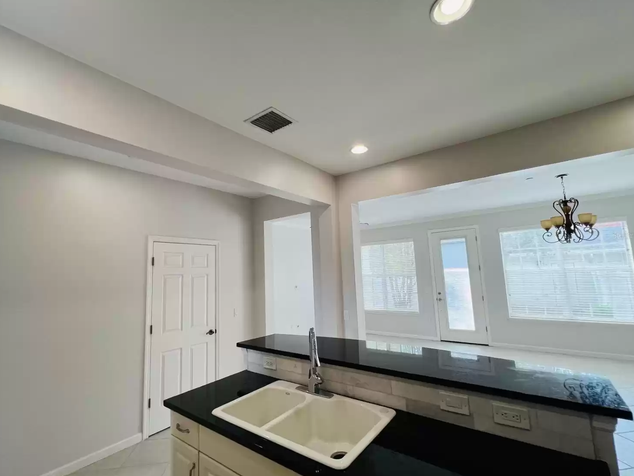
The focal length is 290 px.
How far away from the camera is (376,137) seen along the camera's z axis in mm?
2399

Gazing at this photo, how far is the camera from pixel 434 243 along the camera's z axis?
20.6ft

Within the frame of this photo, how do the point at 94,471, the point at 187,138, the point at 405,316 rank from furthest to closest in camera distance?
the point at 405,316
the point at 94,471
the point at 187,138

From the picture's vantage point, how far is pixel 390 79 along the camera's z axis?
1.69 m

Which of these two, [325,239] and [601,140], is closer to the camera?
[601,140]

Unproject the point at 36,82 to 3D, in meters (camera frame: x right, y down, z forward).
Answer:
(-1.30, -0.72, 1.29)

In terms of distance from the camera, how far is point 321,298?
123 inches

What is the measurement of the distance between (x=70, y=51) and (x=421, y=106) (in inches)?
79.0

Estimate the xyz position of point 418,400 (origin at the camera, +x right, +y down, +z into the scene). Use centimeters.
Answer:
(45, 72, 132)

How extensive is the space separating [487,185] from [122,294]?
4.51 m

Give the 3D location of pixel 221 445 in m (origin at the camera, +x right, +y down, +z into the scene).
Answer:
(-0.42, 0.91, 1.27)

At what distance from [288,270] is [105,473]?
3151mm

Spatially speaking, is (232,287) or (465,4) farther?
(232,287)

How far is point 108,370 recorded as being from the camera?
266cm

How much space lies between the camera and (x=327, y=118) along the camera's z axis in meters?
2.08

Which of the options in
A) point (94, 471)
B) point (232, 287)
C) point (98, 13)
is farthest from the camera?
point (232, 287)

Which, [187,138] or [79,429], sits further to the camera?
[79,429]

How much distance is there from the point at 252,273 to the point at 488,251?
177 inches

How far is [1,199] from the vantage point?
7.07 feet

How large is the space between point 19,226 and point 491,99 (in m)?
3.62

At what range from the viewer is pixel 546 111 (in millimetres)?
2111

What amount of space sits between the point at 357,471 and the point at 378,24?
176 centimetres

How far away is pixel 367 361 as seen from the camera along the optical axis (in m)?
1.53
